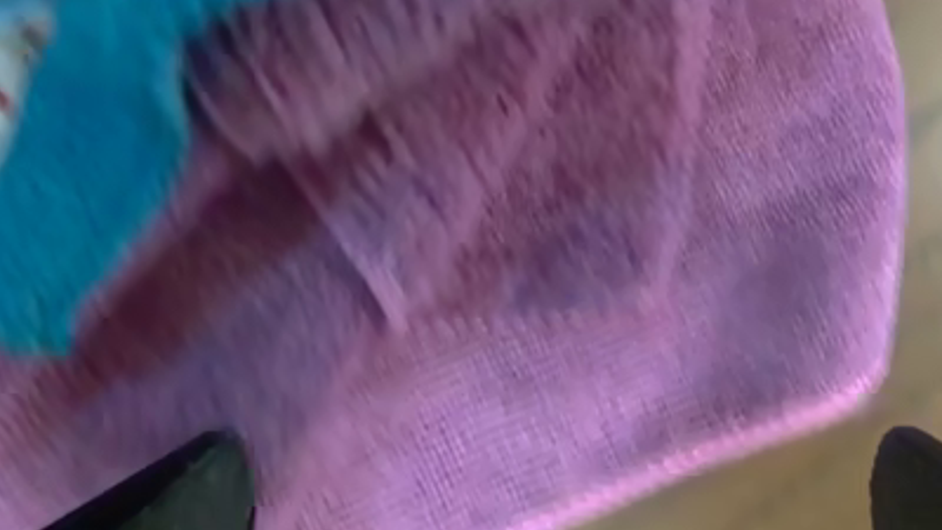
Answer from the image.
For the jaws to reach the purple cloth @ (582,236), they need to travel 0.01 metres to the right, 0.01 metres up and 0.04 metres forward.
